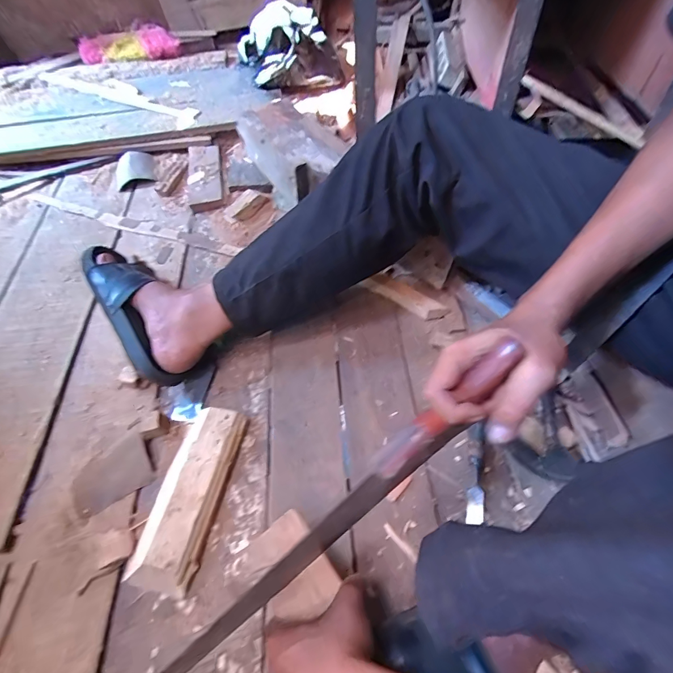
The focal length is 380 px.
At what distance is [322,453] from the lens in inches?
20.44

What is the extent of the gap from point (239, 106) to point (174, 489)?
2.892 ft

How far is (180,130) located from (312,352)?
0.67 metres

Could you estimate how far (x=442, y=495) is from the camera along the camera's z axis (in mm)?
483

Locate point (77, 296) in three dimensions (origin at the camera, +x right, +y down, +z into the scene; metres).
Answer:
(-0.486, -0.074, 0.719)

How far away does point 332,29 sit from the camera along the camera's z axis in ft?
3.70

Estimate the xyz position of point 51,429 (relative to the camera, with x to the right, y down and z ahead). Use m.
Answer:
(-0.426, 0.140, 0.572)

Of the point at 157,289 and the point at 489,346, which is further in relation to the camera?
the point at 157,289

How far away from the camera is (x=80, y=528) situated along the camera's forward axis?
485 mm

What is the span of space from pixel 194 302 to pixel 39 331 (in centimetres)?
35.3

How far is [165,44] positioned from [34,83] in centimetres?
36.2

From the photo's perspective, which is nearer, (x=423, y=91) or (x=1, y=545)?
(x=1, y=545)

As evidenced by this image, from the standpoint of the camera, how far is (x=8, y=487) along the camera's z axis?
527mm

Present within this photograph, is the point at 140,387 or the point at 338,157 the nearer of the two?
the point at 140,387

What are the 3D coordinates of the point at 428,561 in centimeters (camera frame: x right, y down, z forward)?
(6.7, 16.4, 27.1)

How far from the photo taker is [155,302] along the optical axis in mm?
563

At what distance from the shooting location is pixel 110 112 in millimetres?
982

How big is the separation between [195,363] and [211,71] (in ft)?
2.97

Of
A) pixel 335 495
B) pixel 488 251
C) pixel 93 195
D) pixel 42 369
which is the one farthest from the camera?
pixel 93 195

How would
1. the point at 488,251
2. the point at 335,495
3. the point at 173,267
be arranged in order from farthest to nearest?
the point at 173,267 > the point at 335,495 > the point at 488,251

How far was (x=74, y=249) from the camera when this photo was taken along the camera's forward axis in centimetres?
79.2

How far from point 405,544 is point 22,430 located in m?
0.58

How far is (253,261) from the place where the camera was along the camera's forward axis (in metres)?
0.52
